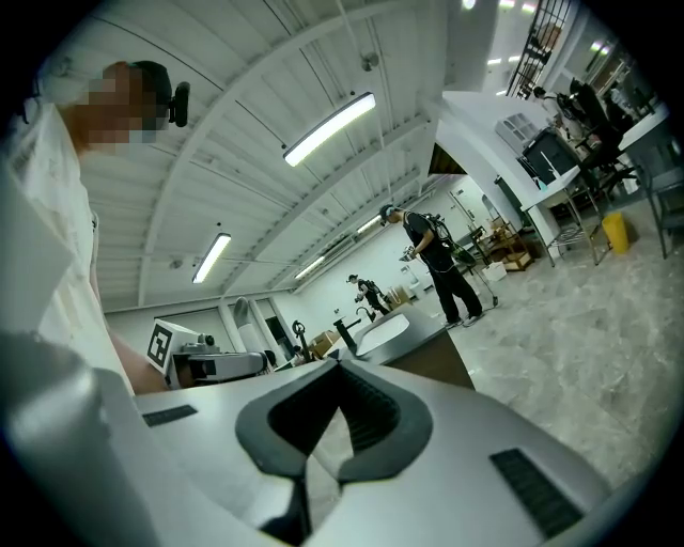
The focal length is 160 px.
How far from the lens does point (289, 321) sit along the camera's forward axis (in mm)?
4335

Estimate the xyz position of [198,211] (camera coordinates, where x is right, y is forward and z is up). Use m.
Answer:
(-1.810, 1.535, 0.855)

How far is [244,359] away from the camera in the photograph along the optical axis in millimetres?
165

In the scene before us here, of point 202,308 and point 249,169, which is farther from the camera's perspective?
point 202,308

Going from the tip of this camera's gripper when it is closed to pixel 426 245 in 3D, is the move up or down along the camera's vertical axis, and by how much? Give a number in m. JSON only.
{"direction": "up", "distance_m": 0.415}

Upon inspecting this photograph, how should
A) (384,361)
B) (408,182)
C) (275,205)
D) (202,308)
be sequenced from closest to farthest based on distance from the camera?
(384,361) < (275,205) < (202,308) < (408,182)

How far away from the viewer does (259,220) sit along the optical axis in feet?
7.823

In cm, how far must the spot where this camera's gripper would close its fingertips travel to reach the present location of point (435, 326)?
51.2

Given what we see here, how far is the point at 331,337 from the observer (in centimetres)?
446.9

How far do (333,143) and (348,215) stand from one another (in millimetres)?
2036

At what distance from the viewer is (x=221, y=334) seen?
302.3cm

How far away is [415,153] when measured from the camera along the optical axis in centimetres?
272.1

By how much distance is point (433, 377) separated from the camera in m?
0.477

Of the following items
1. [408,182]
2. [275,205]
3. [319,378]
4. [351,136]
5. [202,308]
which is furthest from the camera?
[408,182]

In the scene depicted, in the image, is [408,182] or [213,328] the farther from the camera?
[408,182]

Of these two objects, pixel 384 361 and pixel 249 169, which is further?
pixel 249 169

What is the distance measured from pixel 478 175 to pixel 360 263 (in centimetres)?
323.1

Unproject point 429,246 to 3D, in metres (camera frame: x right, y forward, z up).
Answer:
(0.945, 1.628, 0.360)

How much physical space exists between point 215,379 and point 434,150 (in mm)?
4307

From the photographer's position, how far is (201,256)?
2.147m

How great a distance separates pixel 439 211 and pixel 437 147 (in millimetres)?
1847

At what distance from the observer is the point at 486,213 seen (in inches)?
137.84

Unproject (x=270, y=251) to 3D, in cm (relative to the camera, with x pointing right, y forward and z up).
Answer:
(-155.2, 330.0, 59.5)

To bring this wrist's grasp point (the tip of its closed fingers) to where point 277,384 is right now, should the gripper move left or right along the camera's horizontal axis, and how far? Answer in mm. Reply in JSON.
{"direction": "left", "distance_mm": 29}

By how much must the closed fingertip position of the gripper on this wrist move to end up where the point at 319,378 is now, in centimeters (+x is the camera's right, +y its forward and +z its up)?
(-0.7, -1.9, -0.7)

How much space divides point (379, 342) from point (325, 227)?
3.425m

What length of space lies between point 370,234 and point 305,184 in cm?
231.3
